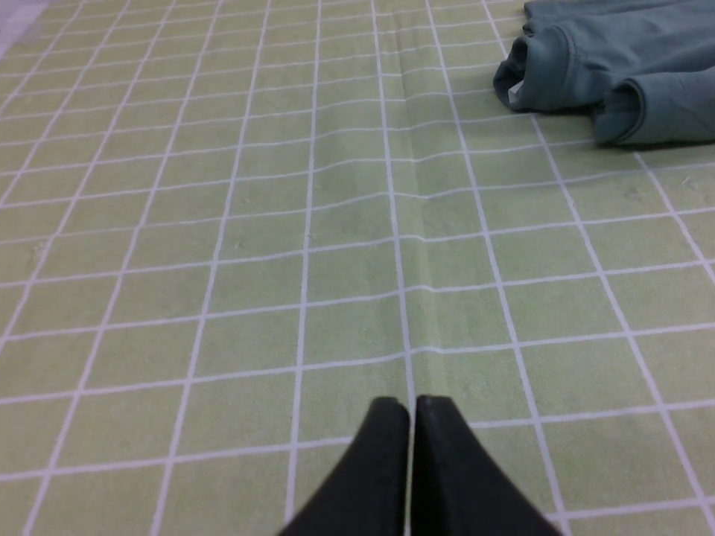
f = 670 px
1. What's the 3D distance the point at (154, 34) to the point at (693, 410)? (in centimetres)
That's roughly 54.2 centimetres.
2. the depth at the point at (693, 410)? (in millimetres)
250 millimetres.
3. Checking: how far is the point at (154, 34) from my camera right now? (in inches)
Looks like 24.1 inches.
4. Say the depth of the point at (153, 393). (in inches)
Depth: 11.5 inches.
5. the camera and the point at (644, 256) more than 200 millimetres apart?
yes
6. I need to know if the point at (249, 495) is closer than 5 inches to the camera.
no
